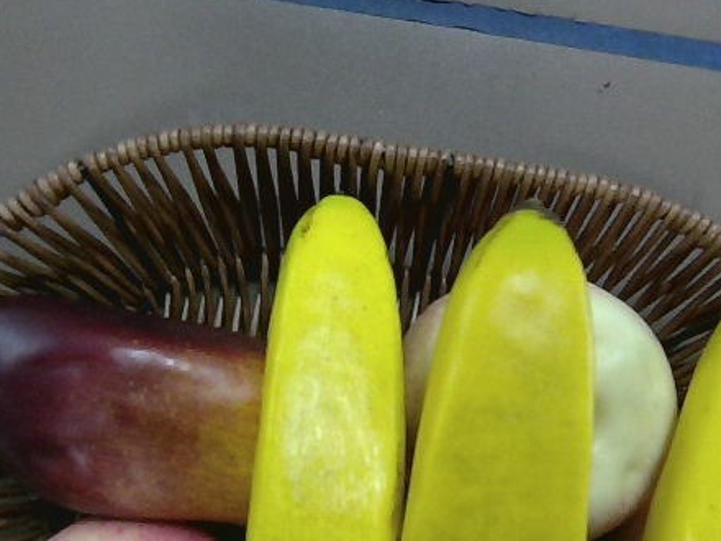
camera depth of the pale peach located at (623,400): 7.5 inches
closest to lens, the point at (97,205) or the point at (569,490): the point at (569,490)
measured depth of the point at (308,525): 6.7 inches
